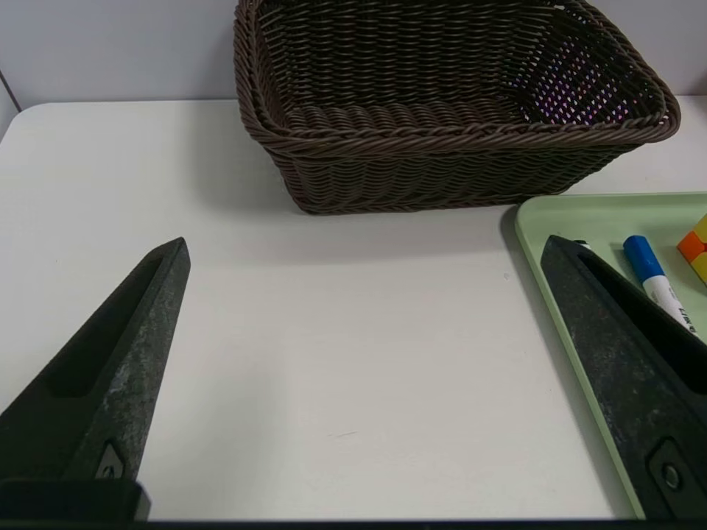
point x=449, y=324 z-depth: 0.327 metres.
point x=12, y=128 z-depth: 0.410 metres.
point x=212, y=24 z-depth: 0.405 metres.
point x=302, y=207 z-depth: 0.369 metres.
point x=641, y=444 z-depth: 0.085 metres.
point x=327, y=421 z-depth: 0.279 metres.
